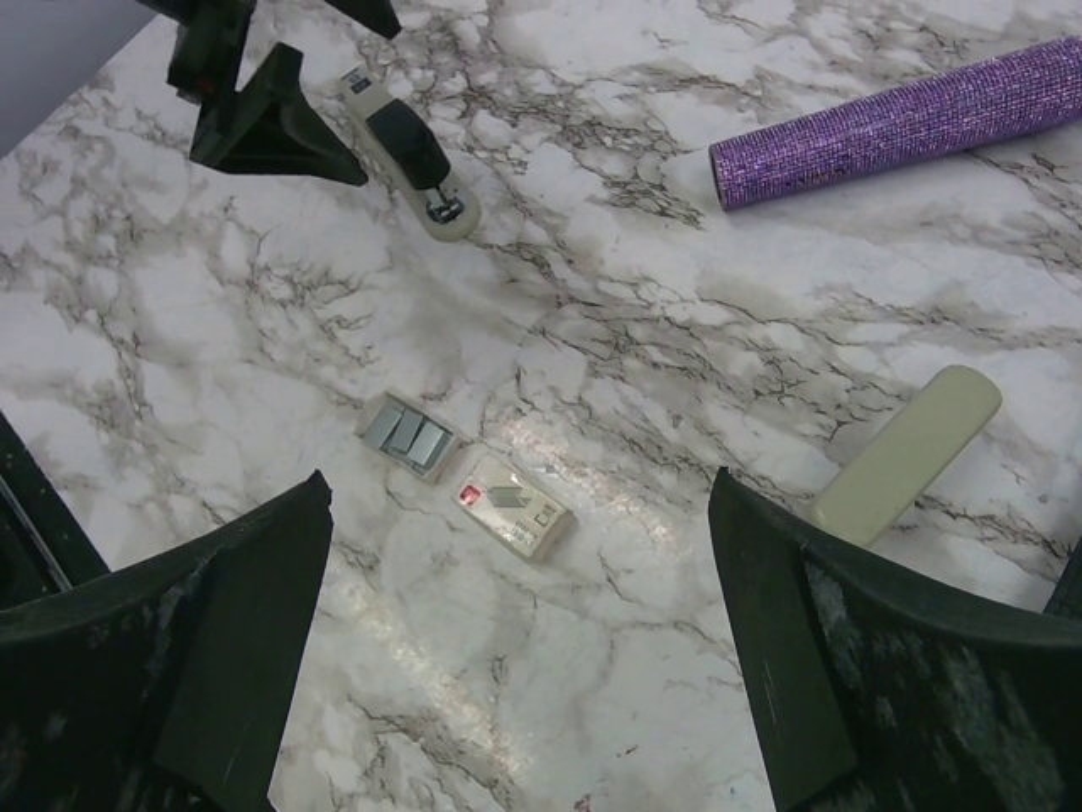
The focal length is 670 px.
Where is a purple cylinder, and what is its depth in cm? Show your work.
Pixel: (1023, 92)
Edge pixels: (891, 89), (912, 161)
Size in the image = sqrt((912 - 891)^2 + (161 - 89)^2) = 75 px
Actual size: about 3.8 cm
Distance = focal length * actual size / size in the image = 670 * 3.8 / 75 = 33.9 cm
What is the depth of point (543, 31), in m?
0.47
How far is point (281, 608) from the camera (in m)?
0.12
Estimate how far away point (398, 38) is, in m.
0.51
